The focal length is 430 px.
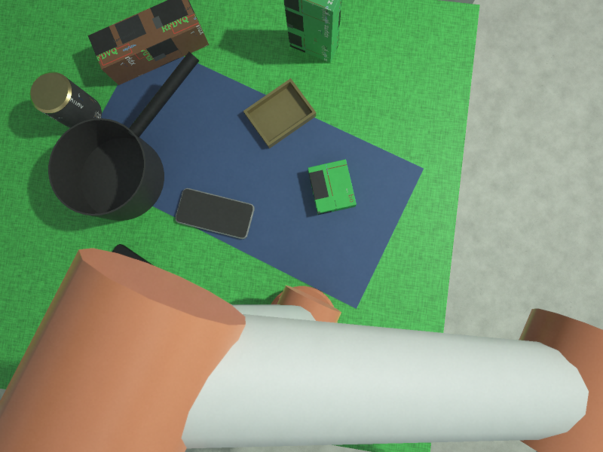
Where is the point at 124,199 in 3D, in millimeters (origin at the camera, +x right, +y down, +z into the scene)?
(-337, -51, 813)

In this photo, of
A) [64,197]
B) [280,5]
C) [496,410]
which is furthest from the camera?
[280,5]

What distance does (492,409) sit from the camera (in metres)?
0.279

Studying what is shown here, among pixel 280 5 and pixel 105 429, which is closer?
pixel 105 429

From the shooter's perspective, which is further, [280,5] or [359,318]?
[280,5]

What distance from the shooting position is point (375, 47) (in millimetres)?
829

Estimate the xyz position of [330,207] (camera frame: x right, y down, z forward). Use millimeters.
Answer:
(52, -33, 770)

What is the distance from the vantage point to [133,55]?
0.776 metres

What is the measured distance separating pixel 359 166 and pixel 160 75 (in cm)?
43.0

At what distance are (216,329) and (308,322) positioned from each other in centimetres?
7.8

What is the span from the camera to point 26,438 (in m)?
0.182

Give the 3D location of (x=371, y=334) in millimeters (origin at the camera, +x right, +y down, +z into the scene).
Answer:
(44, 69, 272)

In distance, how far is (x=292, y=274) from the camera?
2.587 feet

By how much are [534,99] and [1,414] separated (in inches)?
71.73

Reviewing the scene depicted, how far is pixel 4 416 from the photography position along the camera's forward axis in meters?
0.192

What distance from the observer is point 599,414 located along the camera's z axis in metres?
0.312

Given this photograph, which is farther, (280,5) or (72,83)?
(280,5)

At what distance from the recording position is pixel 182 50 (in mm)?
825

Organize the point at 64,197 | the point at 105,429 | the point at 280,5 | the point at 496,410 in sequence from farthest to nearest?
the point at 280,5 > the point at 64,197 > the point at 496,410 > the point at 105,429

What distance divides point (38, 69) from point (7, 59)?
0.068 meters

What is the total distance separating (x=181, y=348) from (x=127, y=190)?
2.273 feet

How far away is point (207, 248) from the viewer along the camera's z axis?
80.2cm
